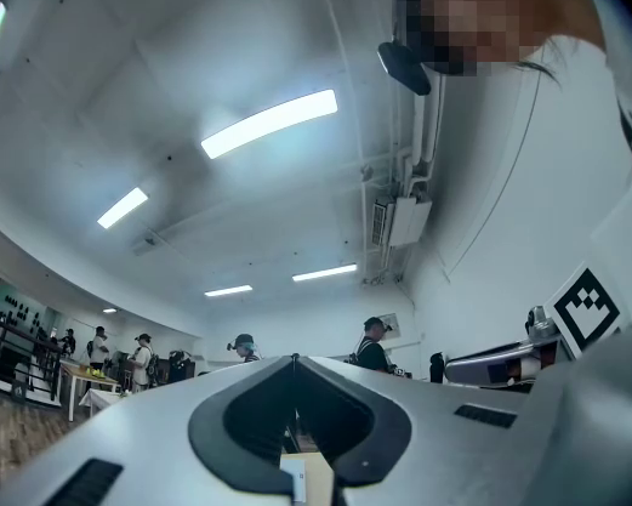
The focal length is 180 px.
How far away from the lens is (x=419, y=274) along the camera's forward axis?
378.1 cm

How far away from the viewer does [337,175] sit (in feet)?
8.905

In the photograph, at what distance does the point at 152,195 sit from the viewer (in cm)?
242.9

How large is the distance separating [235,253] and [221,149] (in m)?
2.627

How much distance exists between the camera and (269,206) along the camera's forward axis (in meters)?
2.968

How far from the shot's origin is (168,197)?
253.5cm

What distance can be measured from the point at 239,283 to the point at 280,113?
4322 millimetres

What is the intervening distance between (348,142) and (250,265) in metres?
3.261

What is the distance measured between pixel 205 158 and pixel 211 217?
1.045m

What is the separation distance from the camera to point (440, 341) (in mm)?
2959

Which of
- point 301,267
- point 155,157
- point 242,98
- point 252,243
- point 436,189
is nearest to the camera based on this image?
point 242,98

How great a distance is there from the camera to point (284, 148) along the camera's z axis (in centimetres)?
235.1

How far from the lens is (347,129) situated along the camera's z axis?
2.232 metres

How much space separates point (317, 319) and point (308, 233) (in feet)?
7.817

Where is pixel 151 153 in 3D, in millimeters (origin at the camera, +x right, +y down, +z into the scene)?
(-2386, -1536, 1926)

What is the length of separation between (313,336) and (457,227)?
3.890 meters

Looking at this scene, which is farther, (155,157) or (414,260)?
(414,260)

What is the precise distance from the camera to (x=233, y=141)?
143.7 cm

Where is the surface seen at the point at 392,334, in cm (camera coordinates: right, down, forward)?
(189.6, 195.7, 408.4)

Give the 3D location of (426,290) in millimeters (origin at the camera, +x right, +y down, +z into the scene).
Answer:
(2322, 756, 3513)

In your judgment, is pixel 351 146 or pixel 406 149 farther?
pixel 351 146

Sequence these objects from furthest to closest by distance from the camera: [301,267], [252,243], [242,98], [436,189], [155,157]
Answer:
[301,267] > [252,243] > [436,189] > [155,157] > [242,98]
